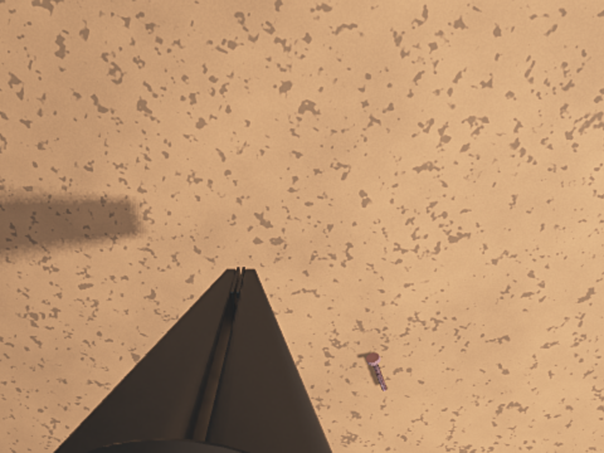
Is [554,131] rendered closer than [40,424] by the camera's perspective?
Yes

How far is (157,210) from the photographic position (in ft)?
0.725

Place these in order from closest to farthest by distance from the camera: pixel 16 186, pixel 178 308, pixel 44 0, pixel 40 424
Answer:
pixel 44 0 < pixel 16 186 < pixel 178 308 < pixel 40 424

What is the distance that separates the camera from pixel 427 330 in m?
0.245

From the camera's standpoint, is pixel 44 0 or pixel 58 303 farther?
pixel 58 303

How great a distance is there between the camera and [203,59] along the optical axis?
190mm

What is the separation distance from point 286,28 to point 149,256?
0.394 feet

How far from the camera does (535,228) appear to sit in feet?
0.712

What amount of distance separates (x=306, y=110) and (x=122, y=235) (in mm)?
103

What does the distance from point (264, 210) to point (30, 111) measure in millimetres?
103

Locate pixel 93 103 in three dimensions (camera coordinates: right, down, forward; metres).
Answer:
(-0.084, -0.050, 0.200)

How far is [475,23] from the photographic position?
180 mm

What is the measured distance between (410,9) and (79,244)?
0.577ft

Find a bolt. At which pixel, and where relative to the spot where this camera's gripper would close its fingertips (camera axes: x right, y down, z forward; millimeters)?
(374, 363), offset (57, 48, 77)

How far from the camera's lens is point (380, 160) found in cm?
20.6

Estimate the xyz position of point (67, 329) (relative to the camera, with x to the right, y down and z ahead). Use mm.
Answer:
(-120, 52, 254)

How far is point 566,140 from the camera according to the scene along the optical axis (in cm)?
19.8

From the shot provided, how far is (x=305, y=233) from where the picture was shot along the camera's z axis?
0.732 ft
